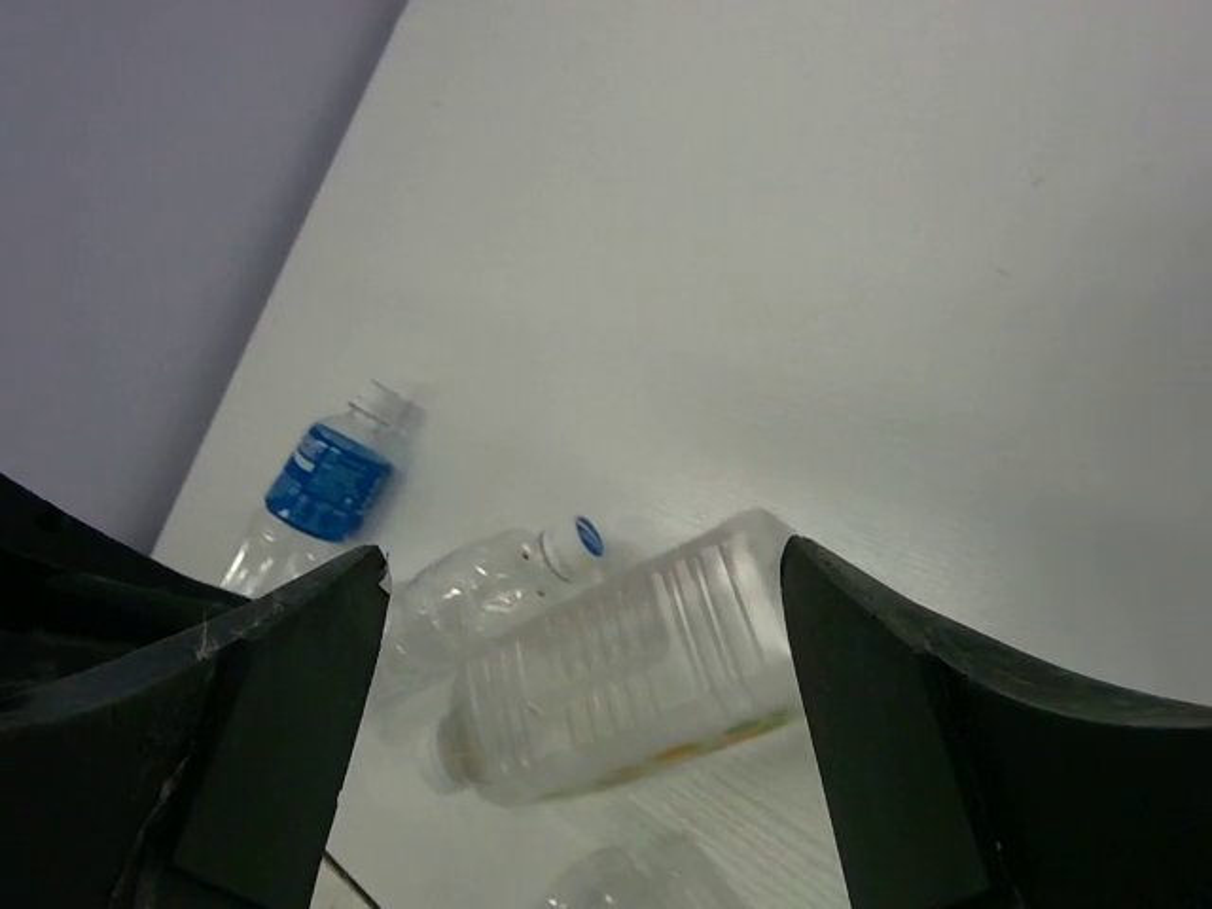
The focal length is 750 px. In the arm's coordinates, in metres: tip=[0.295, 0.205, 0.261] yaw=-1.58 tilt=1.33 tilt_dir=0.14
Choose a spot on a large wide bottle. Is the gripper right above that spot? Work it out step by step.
Large wide bottle: pixel (663, 667)
Where the gripper would land: (872, 681)
Gap right in the picture ≈ -0.066 m
Gap up in the picture ≈ 0.002 m
Picture right, in the arm's axes = (cos(yaw), sin(yaw)) = (cos(-1.58), sin(-1.58)) = (-0.009, -1.000)
Picture up, in the arm's axes = (-sin(yaw), cos(yaw)) = (1.000, -0.009)
Move = gap right × picture right + gap up × picture up = -0.066 × (-0.009, -1.000) + 0.002 × (1.000, -0.009) = (0.003, 0.066) m
New position = tip + move = (0.295, 0.205) + (0.003, 0.066) = (0.298, 0.271) m
Length of the move = √(0.003² + 0.066²) = 0.066 m
Lined up (within 0.02 m)? 0.066 ≥ 0.02, so no
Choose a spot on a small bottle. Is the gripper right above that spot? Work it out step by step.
Small bottle: pixel (338, 472)
Where the gripper would land: (872, 681)
Gap right in the picture ≈ -0.315 m
Gap up in the picture ≈ 0.152 m
Picture right, in the arm's axes = (cos(yaw), sin(yaw)) = (cos(-1.58), sin(-1.58)) = (-0.009, -1.000)
Picture up, in the arm's axes = (-sin(yaw), cos(yaw)) = (1.000, -0.009)
Move = gap right × picture right + gap up × picture up = -0.315 × (-0.009, -1.000) + 0.152 × (1.000, -0.009) = (0.155, 0.314) m
New position = tip + move = (0.295, 0.205) + (0.155, 0.314) = (0.450, 0.519) m
Length of the move = √(0.155² + 0.314²) = 0.350 m
Lined up (within 0.02 m)? 0.350 ≥ 0.02, so no
